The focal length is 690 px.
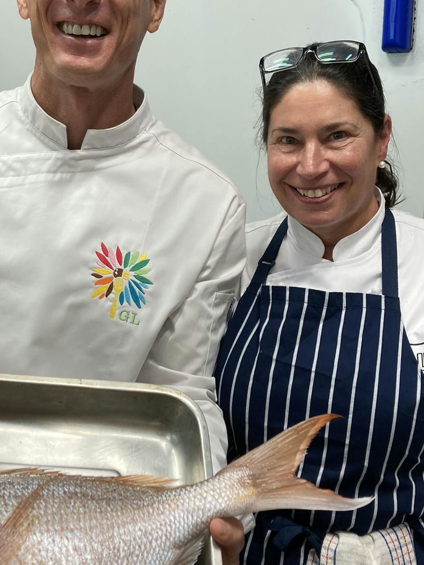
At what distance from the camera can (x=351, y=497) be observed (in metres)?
1.13

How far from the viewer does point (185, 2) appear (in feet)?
6.74

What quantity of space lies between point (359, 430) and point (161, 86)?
4.61ft

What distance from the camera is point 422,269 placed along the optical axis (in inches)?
47.8

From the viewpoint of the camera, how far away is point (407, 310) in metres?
1.18

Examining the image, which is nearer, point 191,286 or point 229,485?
point 229,485

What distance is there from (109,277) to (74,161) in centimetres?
20

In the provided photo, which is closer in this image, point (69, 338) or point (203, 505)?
point (203, 505)

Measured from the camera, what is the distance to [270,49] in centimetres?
194

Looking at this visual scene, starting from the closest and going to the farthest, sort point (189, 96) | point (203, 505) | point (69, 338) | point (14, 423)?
point (203, 505) < point (14, 423) < point (69, 338) < point (189, 96)

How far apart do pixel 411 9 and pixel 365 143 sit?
0.70 m

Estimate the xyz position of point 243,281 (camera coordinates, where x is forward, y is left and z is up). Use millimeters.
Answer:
(1323, -60, 2)

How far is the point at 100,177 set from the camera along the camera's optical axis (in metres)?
1.15

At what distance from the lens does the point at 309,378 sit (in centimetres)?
115

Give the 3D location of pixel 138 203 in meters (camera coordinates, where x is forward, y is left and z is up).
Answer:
(1.16, 0.13, 0.13)

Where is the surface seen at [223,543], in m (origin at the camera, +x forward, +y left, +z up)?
(0.80, -0.01, -0.30)

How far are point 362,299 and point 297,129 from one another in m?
0.31

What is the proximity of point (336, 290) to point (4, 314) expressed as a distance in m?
0.57

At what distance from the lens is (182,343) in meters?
1.18

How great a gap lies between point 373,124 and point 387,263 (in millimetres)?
243

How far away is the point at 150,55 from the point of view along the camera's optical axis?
215cm

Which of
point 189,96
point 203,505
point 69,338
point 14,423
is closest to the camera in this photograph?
point 203,505

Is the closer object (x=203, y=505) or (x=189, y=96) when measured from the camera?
(x=203, y=505)
